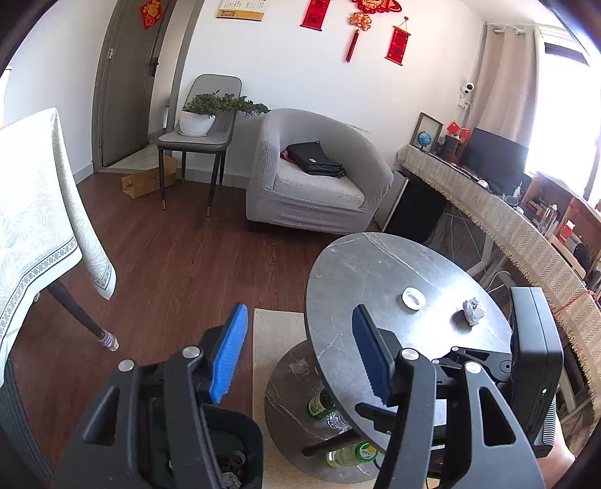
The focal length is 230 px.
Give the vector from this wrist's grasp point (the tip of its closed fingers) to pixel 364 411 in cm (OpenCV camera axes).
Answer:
(5.3, 9.3, 1.3)

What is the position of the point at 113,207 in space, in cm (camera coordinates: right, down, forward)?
(-118.7, -27.0, 111.0)

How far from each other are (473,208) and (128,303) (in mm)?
1639

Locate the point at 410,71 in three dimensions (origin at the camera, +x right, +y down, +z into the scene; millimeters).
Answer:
(834, -1320, 1183)

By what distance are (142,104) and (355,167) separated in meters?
2.303

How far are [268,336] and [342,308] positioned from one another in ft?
1.920

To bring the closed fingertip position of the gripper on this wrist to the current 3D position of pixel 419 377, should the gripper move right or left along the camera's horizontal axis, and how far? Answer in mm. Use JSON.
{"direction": "right", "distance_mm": 44}

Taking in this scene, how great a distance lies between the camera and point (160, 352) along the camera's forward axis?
2.005ft

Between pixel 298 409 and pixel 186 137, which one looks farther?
pixel 186 137

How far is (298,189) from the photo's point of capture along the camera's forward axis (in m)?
1.074

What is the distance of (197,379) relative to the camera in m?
0.071

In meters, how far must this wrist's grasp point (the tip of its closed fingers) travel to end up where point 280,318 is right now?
0.782

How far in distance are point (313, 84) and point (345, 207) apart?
0.910 metres

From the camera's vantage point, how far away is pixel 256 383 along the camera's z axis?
637 millimetres

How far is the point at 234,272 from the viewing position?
1003 millimetres

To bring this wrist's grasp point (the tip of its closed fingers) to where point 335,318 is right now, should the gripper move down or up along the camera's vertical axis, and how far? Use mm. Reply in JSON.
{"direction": "down", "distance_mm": 49}

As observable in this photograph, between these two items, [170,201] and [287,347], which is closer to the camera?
[287,347]

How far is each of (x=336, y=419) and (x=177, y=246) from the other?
0.998 m

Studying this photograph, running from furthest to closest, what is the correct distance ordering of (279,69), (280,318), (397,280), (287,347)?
(279,69)
(280,318)
(287,347)
(397,280)

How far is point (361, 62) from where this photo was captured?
1168 millimetres

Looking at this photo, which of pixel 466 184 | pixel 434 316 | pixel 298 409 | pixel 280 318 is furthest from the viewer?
pixel 466 184

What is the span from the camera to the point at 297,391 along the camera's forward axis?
0.529 m

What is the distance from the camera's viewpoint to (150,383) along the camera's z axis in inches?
2.59

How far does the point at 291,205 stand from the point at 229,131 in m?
0.673

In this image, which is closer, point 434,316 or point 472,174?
point 434,316

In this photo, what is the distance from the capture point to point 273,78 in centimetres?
122.4

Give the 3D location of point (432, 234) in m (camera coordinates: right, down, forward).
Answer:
(1.153, -0.126, 1.739)
